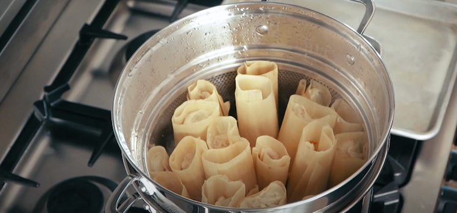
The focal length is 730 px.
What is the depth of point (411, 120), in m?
0.966
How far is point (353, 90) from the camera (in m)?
0.878
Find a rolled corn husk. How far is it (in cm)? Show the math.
Position in the image: (312, 161)
Edge pixels: (299, 199), (325, 122)
Size in the image = √((325 − 299)² + (199 − 122)²) = 81 px
Real size ≈ 9.5 cm
Depth = focal length × real size / size in the image = 730 × 9.5 / 81 = 85.6 cm
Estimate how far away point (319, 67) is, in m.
0.904
